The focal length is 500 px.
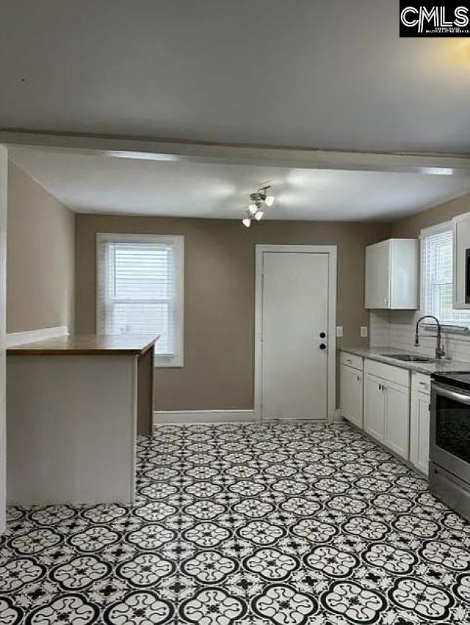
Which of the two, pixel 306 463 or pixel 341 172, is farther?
pixel 306 463

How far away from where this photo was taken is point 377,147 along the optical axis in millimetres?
2971

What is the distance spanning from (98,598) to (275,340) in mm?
3881

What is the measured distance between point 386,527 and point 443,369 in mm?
1401

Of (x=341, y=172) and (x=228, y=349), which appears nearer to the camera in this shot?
(x=341, y=172)

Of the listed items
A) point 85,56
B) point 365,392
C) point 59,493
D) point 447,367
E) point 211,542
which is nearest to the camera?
point 85,56

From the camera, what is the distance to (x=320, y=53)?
1913mm

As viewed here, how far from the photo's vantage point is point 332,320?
19.6ft

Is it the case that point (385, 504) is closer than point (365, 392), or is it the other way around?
point (385, 504)

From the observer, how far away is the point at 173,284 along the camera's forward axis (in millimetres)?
5754

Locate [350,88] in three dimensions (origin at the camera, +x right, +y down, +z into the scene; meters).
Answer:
(0.52, -1.00, 2.21)

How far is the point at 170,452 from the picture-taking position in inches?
183

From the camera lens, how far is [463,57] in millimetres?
1918

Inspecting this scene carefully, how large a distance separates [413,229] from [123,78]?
13.4ft

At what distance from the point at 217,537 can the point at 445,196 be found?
137 inches

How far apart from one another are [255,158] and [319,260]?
10.2ft

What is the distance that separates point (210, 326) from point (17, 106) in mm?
3646

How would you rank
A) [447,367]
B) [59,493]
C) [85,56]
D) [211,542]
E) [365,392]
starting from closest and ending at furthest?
[85,56], [211,542], [59,493], [447,367], [365,392]

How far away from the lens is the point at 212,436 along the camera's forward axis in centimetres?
525

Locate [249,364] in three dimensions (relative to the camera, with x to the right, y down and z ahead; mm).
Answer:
(170, 622, 5871)

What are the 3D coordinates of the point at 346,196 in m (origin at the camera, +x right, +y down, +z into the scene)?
(1.03, -1.07, 4.57)

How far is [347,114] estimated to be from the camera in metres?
2.48

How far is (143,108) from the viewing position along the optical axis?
96.4 inches
